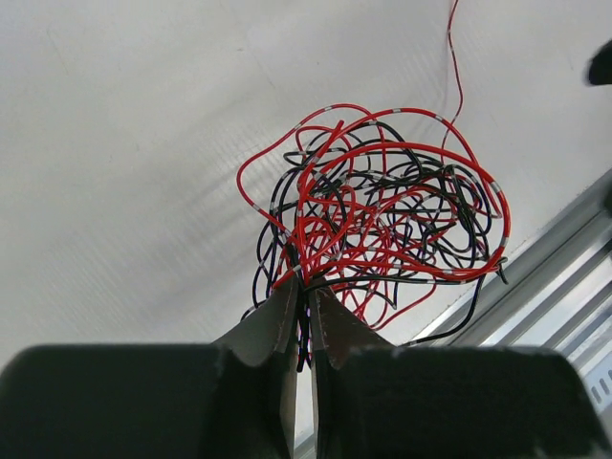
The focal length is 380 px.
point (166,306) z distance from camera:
22.3 cm.
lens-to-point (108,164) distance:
21.0 cm.
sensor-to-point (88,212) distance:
20.9 cm.
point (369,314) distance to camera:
25.8 cm.
